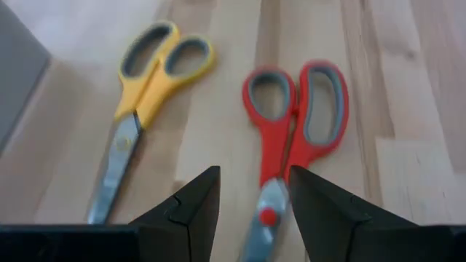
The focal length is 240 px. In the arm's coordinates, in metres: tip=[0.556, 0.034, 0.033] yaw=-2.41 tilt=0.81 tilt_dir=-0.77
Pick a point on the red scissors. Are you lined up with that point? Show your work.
Red scissors: pixel (275, 143)
Where the gripper would land if it went straight down: (257, 192)
Offset right in the image ≈ 0.013 m
Offset up in the image ≈ 0.030 m
Image right, in the arm's axes = (cos(yaw), sin(yaw)) = (cos(-2.41), sin(-2.41)) = (-0.744, -0.668)
Image up, in the arm's axes = (-sin(yaw), cos(yaw)) = (0.668, -0.744)
Move = offset right × image right + offset up × image up = 0.013 × (-0.744, -0.668) + 0.030 × (0.668, -0.744) = (0.010, -0.031) m
Goal = tip + move = (0.556, 0.034) + (0.010, -0.031) = (0.566, 0.003) m
Distance to move = √(0.010² + (-0.031)²) = 0.033 m
Lined up (within 0.02 m)? 0.033 ≥ 0.02, so no
